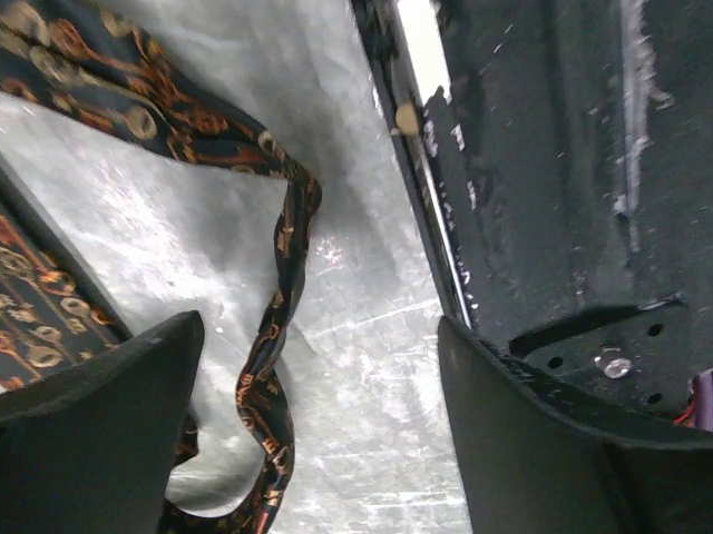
1. I'd like the distance from the camera to the spot at [181, 501].
A: 223mm
B: 327mm
C: 152mm
D: 103mm
A: 223mm
2. Estimate depth: the spot at [650, 424].
A: 9mm
B: 18mm
C: 36mm
D: 73mm
D: 73mm
3. Check if the spot at [116, 382] is closer to camera than the spot at [56, 342].
A: No
B: Yes
B: Yes
4. Can you see whether the spot at [340, 102] or the spot at [95, 435] is farther from the camera?
A: the spot at [95, 435]
B: the spot at [340, 102]
B: the spot at [340, 102]
5. what depth is the spot at [383, 352] at
A: 193mm
B: 424mm
C: 930mm
A: 193mm
